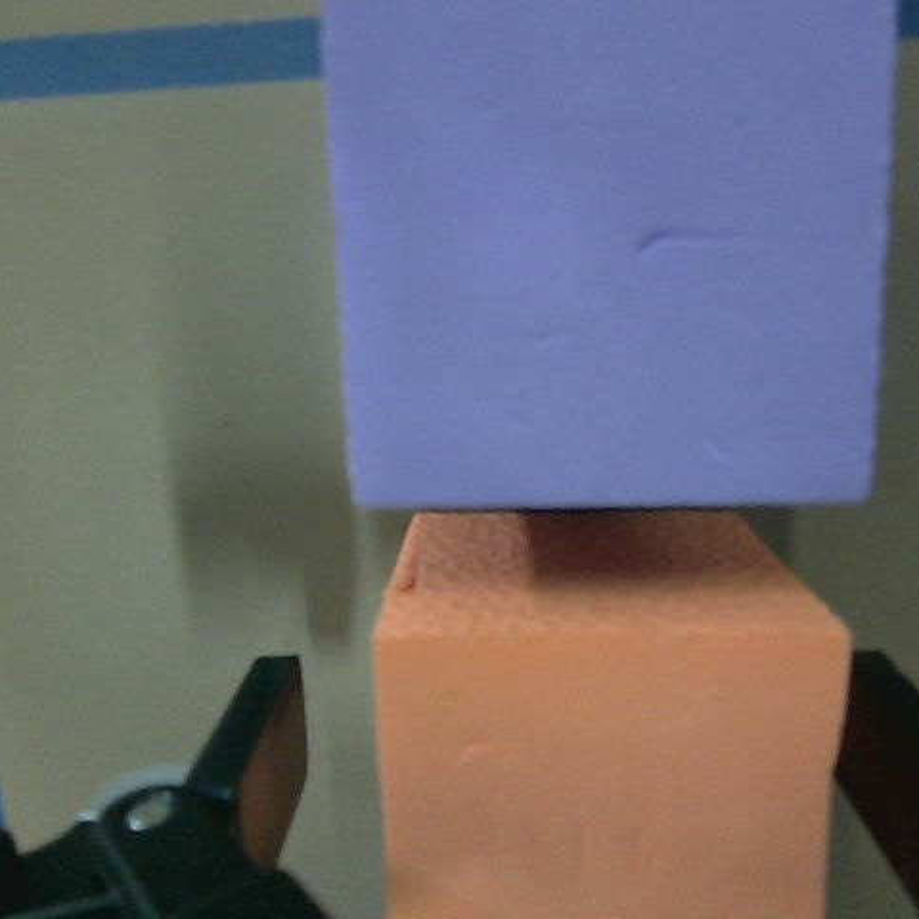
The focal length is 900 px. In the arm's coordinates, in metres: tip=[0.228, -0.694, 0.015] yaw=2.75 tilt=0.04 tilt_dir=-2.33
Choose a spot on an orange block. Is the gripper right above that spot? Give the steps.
Orange block: pixel (604, 726)
Where the gripper would land: (568, 673)
Gap right in the image ≈ 0.001 m
Gap up in the image ≈ 0.013 m (measured parallel to the ground, though from here the point appears below the landing spot)
Image right, in the arm's axes = (cos(yaw), sin(yaw)) = (cos(2.75), sin(2.75)) = (-0.924, 0.382)
Image up, in the arm's axes = (-sin(yaw), cos(yaw)) = (-0.382, -0.924)
Move = gap right × image right + gap up × image up = 0.001 × (-0.924, 0.382) + 0.013 × (-0.382, -0.924) = (-0.006, -0.012) m
New position = tip + move = (0.228, -0.694) + (-0.006, -0.012) = (0.222, -0.706) m
Length of the move = √((-0.006)² + (-0.012)²) = 0.013 m
Lined up (within 0.02 m)? 0.013 < 0.02, so yes
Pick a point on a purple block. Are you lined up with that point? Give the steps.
Purple block: pixel (613, 249)
Where the gripper would land: (568, 673)
Gap right in the image ≈ 0.002 m
Gap up in the image ≈ 0.071 m
Image right, in the arm's axes = (cos(yaw), sin(yaw)) = (cos(2.75), sin(2.75)) = (-0.924, 0.382)
Image up, in the arm's axes = (-sin(yaw), cos(yaw)) = (-0.382, -0.924)
Move = gap right × image right + gap up × image up = 0.002 × (-0.924, 0.382) + 0.071 × (-0.382, -0.924) = (-0.029, -0.065) m
New position = tip + move = (0.228, -0.694) + (-0.029, -0.065) = (0.199, -0.759) m
Length of the move = √((-0.029)² + (-0.065)²) = 0.071 m
Lined up (within 0.02 m)? 0.071 ≥ 0.02, so no
